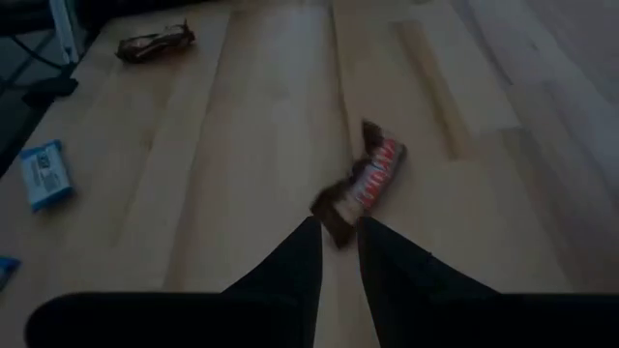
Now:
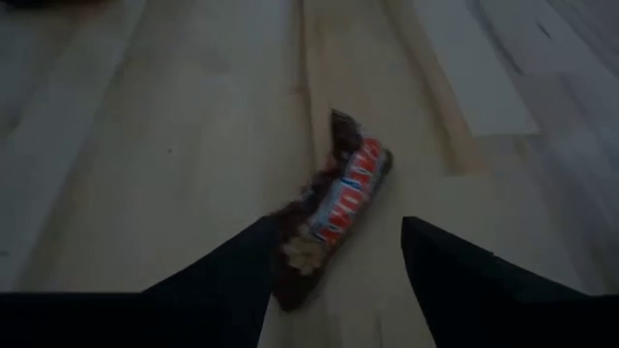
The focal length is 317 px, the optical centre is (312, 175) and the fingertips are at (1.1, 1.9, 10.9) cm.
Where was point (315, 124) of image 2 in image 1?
[351, 130]
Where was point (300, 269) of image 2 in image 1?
[347, 220]
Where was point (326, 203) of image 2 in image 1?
[362, 180]
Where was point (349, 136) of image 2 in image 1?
[375, 138]
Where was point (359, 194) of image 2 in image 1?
[383, 174]
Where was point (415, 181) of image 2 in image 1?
[424, 165]
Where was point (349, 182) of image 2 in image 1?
[376, 166]
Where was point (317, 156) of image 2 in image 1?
[354, 150]
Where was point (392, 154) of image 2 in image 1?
[406, 147]
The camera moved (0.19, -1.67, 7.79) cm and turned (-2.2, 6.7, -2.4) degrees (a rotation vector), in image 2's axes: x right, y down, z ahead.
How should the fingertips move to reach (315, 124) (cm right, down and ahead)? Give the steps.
Match in image 1: (351, 130)
Lens distortion: small
Corrected for the turn = (351, 130) rotated by (2.2, -6.7, 2.4) degrees = (316, 119)
Parallax in y = 119 − 124 = -5 px, too small to triangulate
Depth ≈ 19.3 cm
Right of the camera = (x − centre x) × depth ÷ focal length = (315 − 312) × 19.3 ÷ 317 = 0.2 cm
Down from the camera = (y − centre y) × depth ÷ focal length = (124 − 175) × 19.3 ÷ 317 = -3.1 cm
Offset = (right, down, depth) − fingertips = (0.2, -3.1, 19.3) − (1.1, 1.9, 10.9) = (-0.9, -5.0, 8.4) cm
Would the fingertips close on that exact spot? no
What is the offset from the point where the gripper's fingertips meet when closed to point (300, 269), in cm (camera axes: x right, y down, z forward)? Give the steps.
Match in image 1: (347, 220)
Lens distortion: small
Corrected for the turn = (347, 220) rotated by (2.2, -6.7, 2.4) degrees = (308, 208)
Parallax in y = 208 − 269 = -61 px
Pixels from centre = 208 − 175 = 33 px
Depth = (focal length × move down − pixels from centre × move ahead) ÷ parallax = (317 × (-1.67) − 33 × 7.79) ÷ (-61) = (-529.39 − 257.07) ÷ (-61) = -786.46 ÷ (-61) = 12.9 cm
Right of the camera = (x − centre x) × depth ÷ focal length = (300 − 312) × 12.9 ÷ 317 = -0.5 cm
Down from the camera = (y − centre y) × depth ÷ focal length = (269 − 175) × 12.9 ÷ 317 = 3.8 cm
Offset = (right, down, depth) − fingertips = (-0.5, 3.8, 12.9) − (1.1, 1.9, 10.9) = (-1.6, 1.9, 2.0) cm
Would the fingertips close on that exact spot? no
